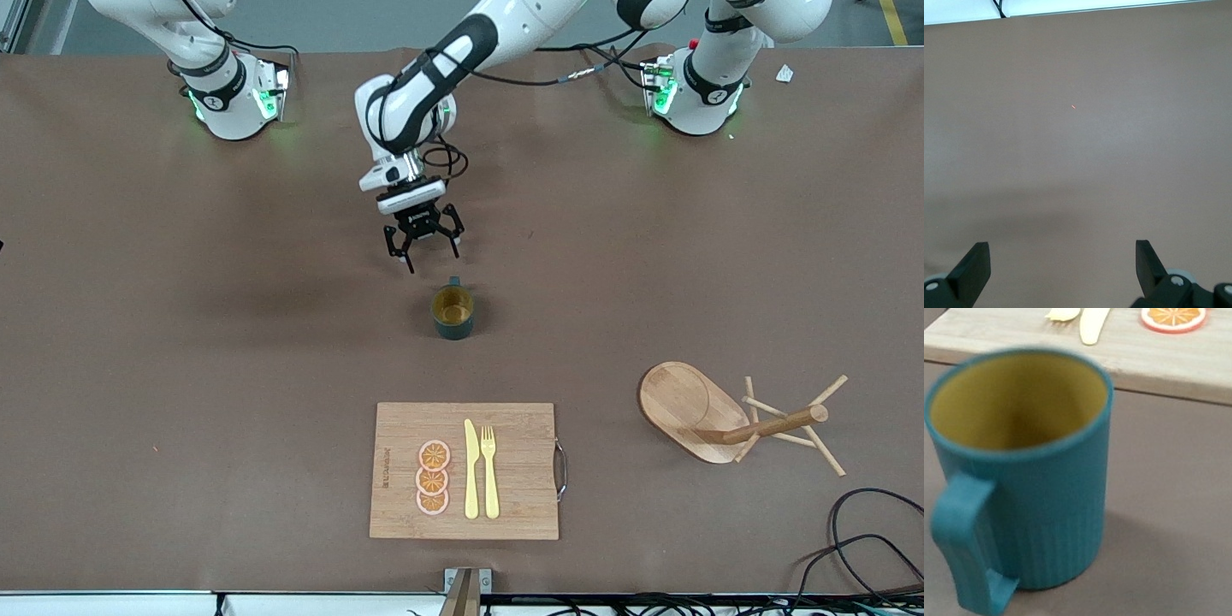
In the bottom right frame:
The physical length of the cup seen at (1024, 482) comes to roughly 4.7 inches.
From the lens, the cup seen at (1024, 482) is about 7.0 inches away.
